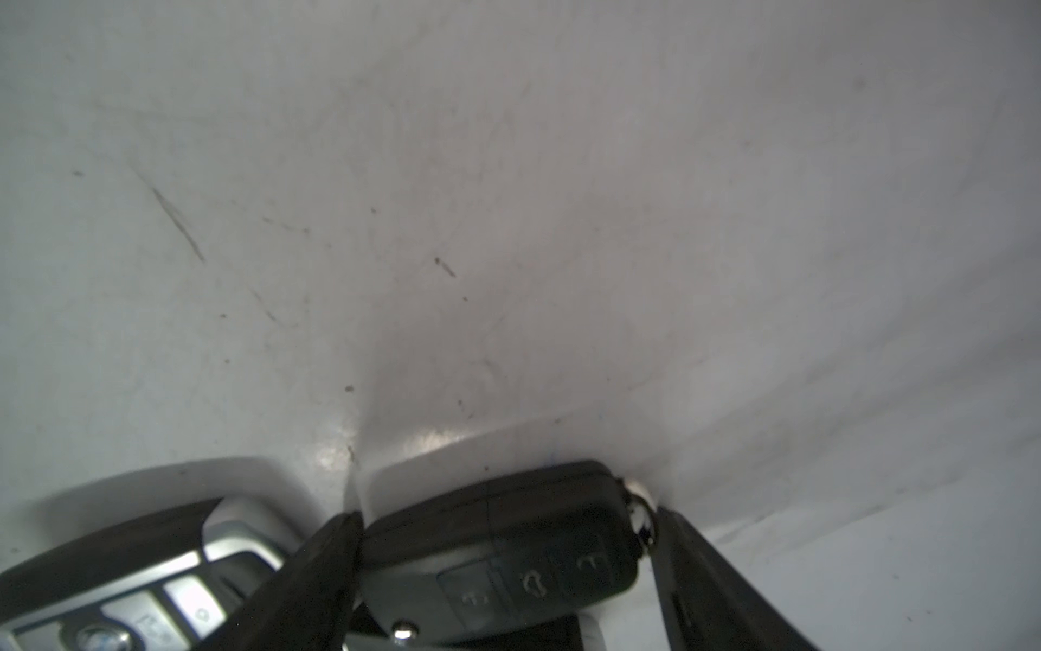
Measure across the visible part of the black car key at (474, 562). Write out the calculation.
Actual size ≈ 6.0 cm
Endpoints: (361, 592), (630, 521)
Apparent size = √((630 - 361)² + (592 - 521)²) = 278 px
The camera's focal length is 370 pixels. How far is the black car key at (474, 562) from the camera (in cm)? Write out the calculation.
Depth = focal length × actual size / apparent size = 370 × 6.0 / 278 = 8.0 cm
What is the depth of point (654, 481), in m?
0.092
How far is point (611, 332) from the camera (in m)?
0.079
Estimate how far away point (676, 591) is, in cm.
8.7
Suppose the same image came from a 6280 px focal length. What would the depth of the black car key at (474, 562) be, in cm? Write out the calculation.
Depth = focal length × actual size / apparent size = 6280 × 6.0 / 278 = 135.5 cm
